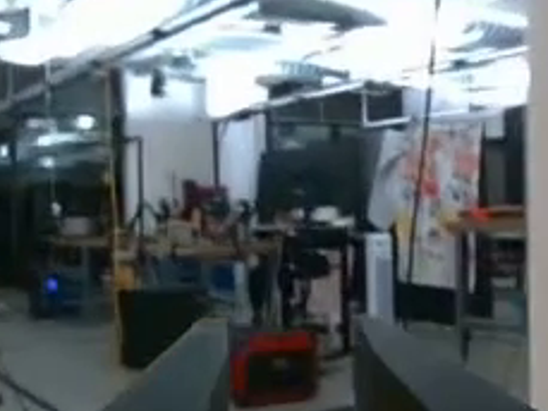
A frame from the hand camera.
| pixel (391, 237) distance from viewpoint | 457.9 centimeters. |
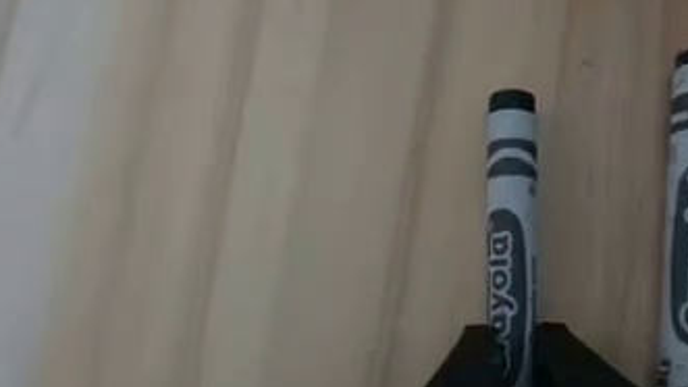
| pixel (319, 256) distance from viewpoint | 11.8 centimeters. |
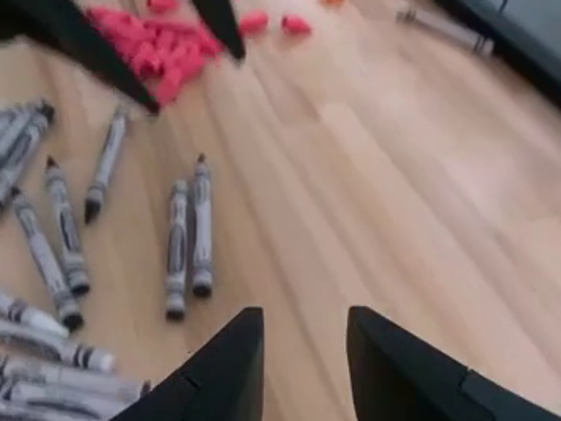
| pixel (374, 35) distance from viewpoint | 39.4 centimeters. |
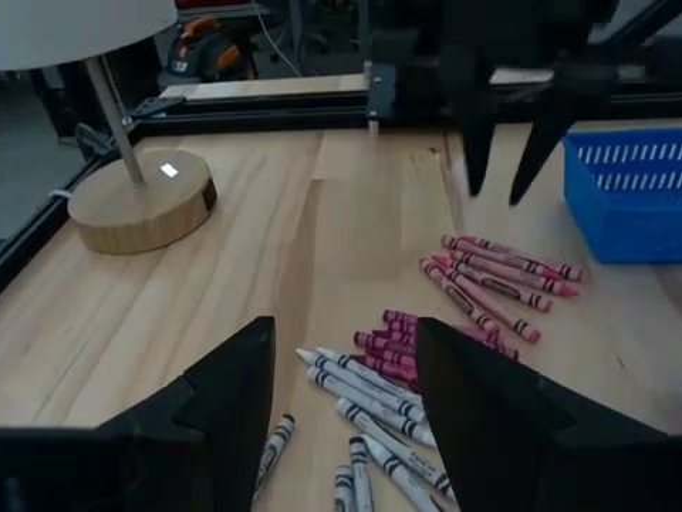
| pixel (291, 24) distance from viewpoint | 269.3 centimeters. |
